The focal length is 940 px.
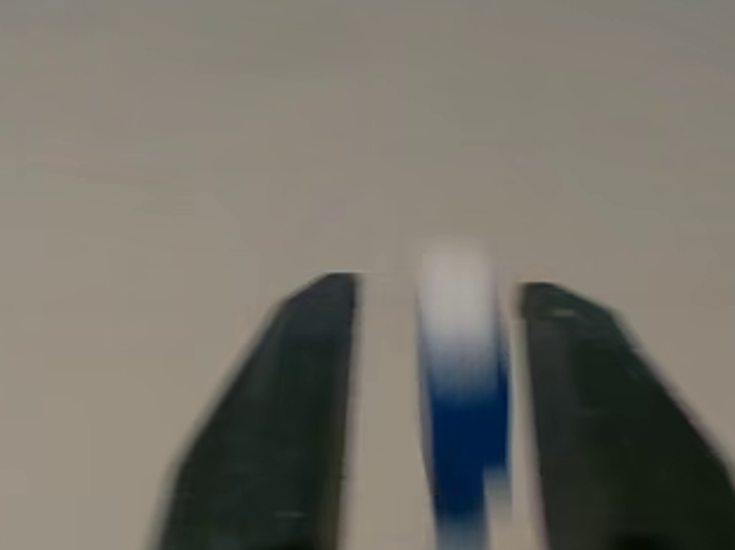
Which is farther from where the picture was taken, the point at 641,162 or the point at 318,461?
the point at 641,162

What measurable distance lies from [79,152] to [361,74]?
222 mm

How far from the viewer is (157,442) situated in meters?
0.400

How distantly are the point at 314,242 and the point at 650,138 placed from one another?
0.239m

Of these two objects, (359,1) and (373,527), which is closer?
(373,527)

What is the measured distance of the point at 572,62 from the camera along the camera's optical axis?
0.711 m

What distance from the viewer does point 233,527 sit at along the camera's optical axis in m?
0.082

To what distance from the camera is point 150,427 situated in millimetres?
407

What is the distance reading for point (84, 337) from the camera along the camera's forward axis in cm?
46.0

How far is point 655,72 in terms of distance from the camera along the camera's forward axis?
0.691 m

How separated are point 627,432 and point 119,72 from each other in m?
0.713

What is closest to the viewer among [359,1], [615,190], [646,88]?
[615,190]

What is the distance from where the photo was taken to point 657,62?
0.707m

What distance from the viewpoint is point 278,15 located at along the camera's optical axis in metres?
0.835

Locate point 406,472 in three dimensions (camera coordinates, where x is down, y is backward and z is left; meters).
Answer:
(0.080, -0.380, -0.016)

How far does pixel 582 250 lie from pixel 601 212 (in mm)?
43

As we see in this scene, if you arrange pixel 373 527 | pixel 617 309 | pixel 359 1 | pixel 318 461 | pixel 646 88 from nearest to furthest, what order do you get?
pixel 318 461, pixel 373 527, pixel 617 309, pixel 646 88, pixel 359 1

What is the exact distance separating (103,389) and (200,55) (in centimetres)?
41.3

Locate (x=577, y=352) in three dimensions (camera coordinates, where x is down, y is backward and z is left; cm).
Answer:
(0.9, -10.8, -2.4)

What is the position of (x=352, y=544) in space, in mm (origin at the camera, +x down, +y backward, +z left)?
(100, -352, 6)

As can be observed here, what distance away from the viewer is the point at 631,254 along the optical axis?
498mm

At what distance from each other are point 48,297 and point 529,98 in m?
0.362

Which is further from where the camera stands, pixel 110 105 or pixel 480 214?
pixel 110 105
